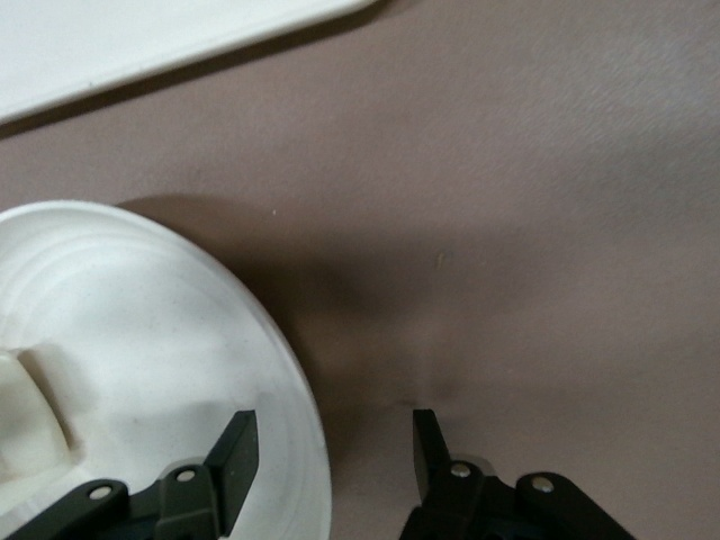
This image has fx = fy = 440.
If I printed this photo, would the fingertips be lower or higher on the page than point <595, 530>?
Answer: higher
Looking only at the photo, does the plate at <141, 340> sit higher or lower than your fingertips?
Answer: higher
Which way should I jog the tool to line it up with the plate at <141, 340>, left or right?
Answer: left
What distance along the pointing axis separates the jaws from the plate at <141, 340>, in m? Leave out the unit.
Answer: 0.025
